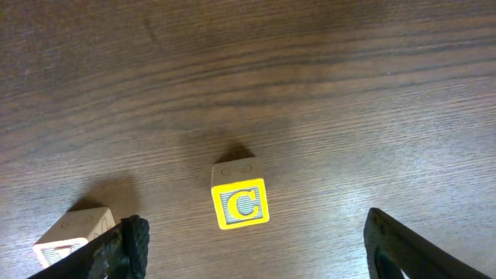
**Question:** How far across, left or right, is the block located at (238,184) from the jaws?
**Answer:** left: 0.005 metres

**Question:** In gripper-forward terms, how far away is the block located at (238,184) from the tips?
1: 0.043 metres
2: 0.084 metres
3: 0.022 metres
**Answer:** 1

